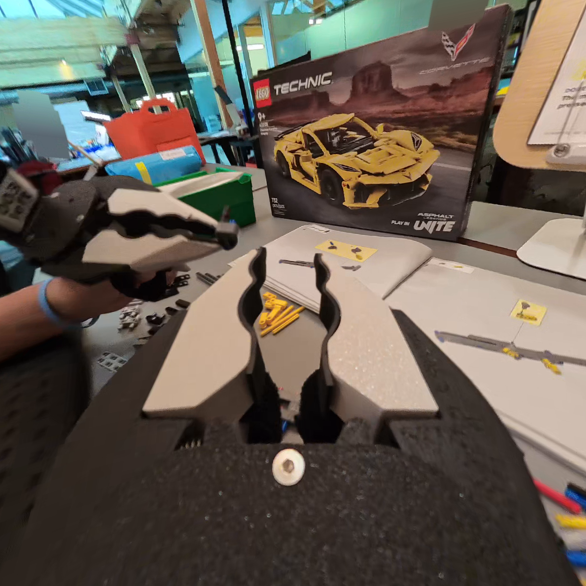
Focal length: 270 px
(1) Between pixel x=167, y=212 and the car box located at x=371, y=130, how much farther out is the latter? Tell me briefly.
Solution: It's 20 centimeters farther away.
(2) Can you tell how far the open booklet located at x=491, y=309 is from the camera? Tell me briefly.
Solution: It's about 28 centimeters away.
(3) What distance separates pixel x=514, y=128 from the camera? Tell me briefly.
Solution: That's 29 centimeters.
